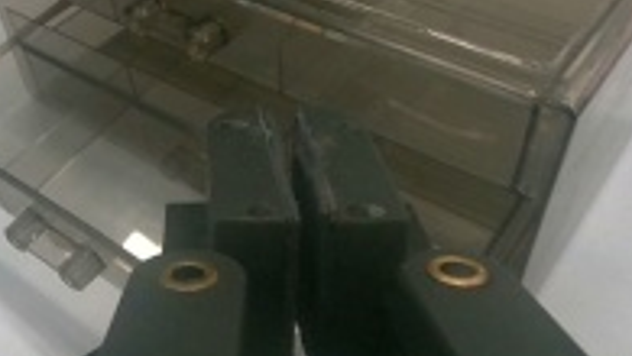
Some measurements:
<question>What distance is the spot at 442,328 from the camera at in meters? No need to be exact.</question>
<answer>0.07 m</answer>
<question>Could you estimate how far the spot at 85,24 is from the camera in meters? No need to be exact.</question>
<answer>0.26 m</answer>
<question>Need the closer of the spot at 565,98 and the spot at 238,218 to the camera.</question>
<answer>The spot at 238,218</answer>
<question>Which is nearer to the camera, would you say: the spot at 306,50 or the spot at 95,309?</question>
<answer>The spot at 306,50</answer>
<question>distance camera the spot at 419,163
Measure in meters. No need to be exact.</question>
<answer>0.20 m</answer>
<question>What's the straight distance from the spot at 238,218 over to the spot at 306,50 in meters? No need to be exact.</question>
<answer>0.12 m</answer>
